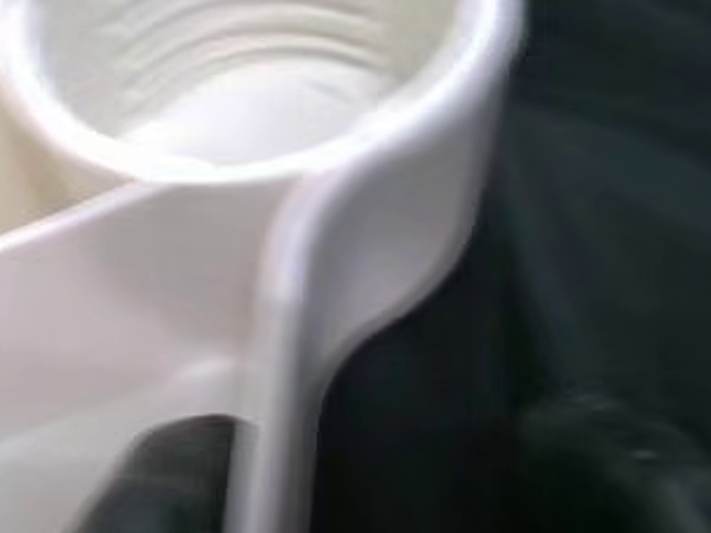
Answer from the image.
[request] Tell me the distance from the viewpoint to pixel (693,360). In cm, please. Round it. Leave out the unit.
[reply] 11
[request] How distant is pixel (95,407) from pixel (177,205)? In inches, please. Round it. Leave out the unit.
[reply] 1
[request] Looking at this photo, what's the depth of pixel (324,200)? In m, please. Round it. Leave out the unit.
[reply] 0.08
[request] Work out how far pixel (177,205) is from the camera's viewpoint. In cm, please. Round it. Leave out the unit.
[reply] 8
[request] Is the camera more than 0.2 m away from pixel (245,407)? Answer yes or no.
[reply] no
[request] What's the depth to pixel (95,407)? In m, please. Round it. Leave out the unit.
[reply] 0.10
